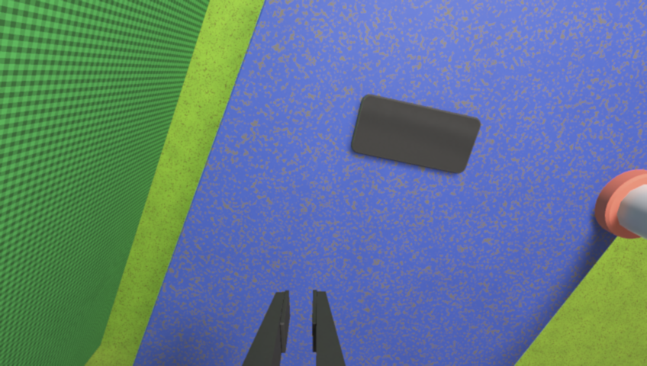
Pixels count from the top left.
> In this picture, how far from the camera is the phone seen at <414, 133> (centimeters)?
40.0 cm.
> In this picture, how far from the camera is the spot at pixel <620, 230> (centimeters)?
43.4 cm.
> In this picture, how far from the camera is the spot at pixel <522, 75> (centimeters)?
39.0 cm.
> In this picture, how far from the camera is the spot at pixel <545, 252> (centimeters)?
46.5 cm.
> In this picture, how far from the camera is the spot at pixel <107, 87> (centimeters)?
68.4 cm.
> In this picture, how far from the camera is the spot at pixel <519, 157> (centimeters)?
42.1 cm.
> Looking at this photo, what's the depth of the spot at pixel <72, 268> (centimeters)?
86.4 cm.
